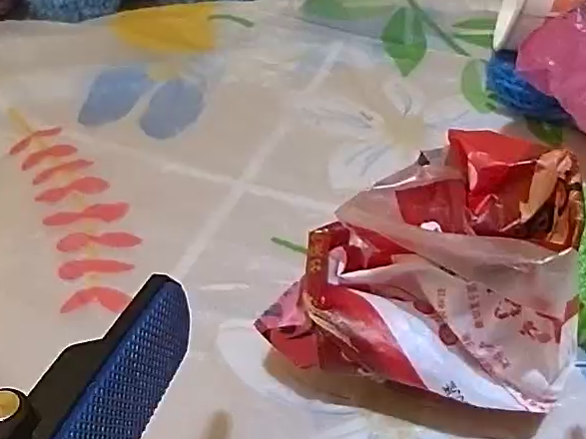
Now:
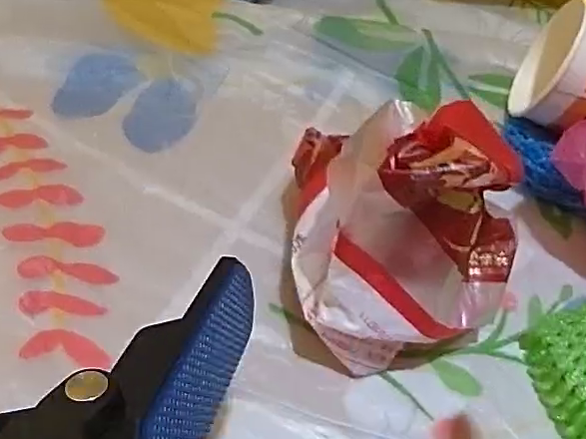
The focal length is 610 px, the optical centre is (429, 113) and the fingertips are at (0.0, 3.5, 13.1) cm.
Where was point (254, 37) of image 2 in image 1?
[247, 29]
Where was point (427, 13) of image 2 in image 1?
out of view
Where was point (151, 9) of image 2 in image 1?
[155, 25]
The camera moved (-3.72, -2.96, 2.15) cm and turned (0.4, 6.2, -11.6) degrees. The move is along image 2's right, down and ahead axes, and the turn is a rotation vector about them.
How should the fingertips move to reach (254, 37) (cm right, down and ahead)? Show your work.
Same point in image 1: (247, 29)
Lens distortion: small
Without the rotation = (247, 29) rotated by (-0.4, -6.2, 11.6) degrees = (194, -13)
Parallax in x = 194 - 254 = -60 px
Pixels from centre = 194 - 429 = -235 px
Depth = (focal length × move right - pixels from centre × move ahead) / parallax = (610 × (-3.72) - (-235) × 2.15) / (-60) = (-2269.2 - (-505.25)) / (-60) = -1763.95 / (-60) = 29.4 cm
Right of the camera ≈ -8.7 cm
Down from the camera ≈ -3.8 cm
Offset = (right, down, depth) - fingertips = (-8.7, -3.8, 29.4) - (0.0, 3.5, 13.1) = (-8.7, -7.3, 16.3) cm
Would closing now pinch that exact spot? no
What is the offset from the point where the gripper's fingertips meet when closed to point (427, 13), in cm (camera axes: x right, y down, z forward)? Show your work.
Same point in image 1: out of view, so can't triangulate
Estimated depth ≈ 38.0 cm
Right of the camera = (x - centre x) × depth / focal length = (427 - 429) × 38.0 / 610 = -0.1 cm
Down from the camera = (y - centre y) × depth / focal length = (13 - 113) × 38.0 / 610 = -6.2 cm
Offset = (right, down, depth) - fingertips = (-0.1, -6.2, 38.0) - (0.0, 3.5, 13.1) = (-0.1, -9.7, 24.9) cm
Would closing now pinch that exact spot? no
